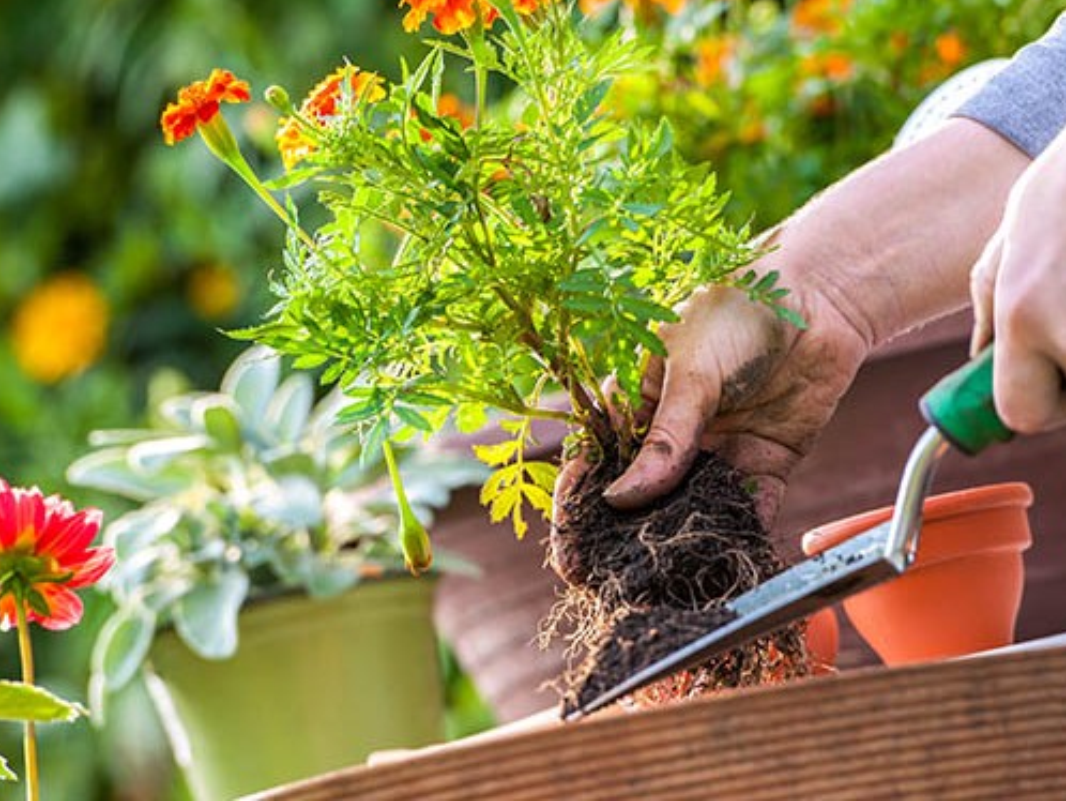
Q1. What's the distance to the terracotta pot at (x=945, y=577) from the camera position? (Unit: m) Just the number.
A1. 1.54

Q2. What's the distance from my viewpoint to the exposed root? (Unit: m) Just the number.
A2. 1.46

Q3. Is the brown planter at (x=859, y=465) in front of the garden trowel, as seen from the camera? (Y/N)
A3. N

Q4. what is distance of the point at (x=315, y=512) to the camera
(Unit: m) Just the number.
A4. 2.27

